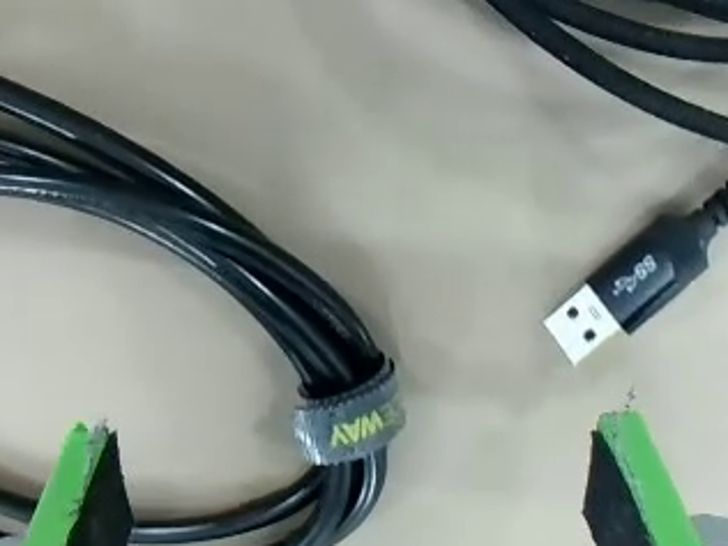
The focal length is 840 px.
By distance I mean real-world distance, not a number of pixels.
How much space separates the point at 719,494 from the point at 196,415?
122 millimetres

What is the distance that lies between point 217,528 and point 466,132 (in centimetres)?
10.3

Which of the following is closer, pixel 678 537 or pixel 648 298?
pixel 678 537

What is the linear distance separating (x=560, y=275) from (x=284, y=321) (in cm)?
5.6

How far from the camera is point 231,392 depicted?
0.579 feet

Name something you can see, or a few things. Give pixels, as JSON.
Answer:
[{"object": "power cord", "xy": [286, 289]}]

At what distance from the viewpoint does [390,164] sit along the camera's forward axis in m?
0.159

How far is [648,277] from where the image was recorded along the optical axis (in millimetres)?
155

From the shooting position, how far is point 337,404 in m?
0.154

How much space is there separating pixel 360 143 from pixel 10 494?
0.393 feet

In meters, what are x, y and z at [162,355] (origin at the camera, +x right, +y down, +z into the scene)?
(-0.043, 0.018, 0.174)

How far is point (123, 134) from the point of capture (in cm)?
15.9

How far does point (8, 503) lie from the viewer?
0.185 meters

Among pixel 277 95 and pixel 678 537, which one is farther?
pixel 277 95

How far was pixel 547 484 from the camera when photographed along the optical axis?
0.181 m

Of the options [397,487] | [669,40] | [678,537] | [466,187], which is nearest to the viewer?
[678,537]

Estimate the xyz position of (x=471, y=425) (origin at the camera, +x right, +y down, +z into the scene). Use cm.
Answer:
(2.3, 3.3, 17.6)

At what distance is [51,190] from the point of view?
0.496 feet
